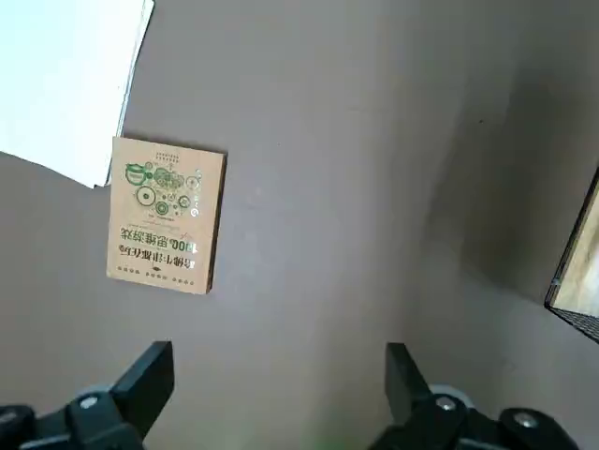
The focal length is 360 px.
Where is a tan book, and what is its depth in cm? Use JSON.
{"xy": [167, 187], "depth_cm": 55.9}
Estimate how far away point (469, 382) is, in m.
0.614
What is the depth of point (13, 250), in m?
0.616
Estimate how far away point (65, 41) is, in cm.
54.1
